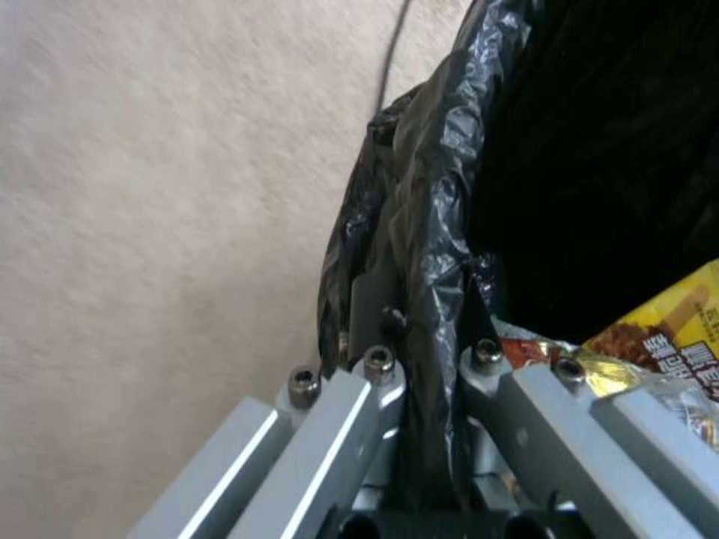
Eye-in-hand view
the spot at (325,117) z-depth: 41.2 cm.
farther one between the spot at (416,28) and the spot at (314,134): The spot at (416,28).
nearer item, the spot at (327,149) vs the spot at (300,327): The spot at (300,327).
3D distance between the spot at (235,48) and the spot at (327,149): 12.9 cm.
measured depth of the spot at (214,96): 37.0 cm.
